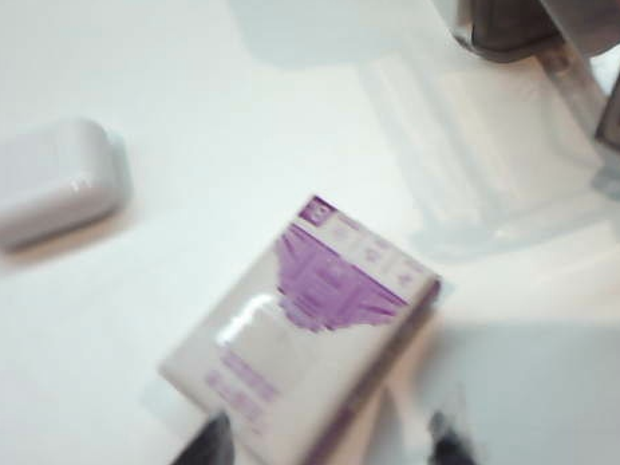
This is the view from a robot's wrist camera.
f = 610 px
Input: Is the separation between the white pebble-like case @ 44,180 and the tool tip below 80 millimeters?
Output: Nope.
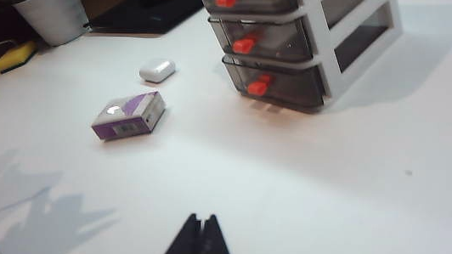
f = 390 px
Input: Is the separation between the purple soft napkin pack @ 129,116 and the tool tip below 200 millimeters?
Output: Nope.
